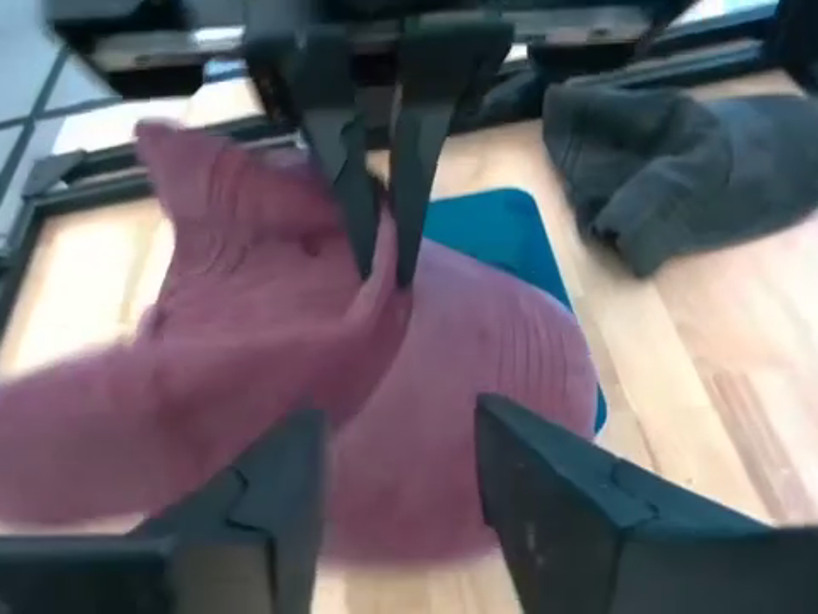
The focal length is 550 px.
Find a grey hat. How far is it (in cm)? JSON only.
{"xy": [694, 176], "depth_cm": 37.5}
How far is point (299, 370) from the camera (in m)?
0.153
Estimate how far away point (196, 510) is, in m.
0.062
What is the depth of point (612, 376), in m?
0.356
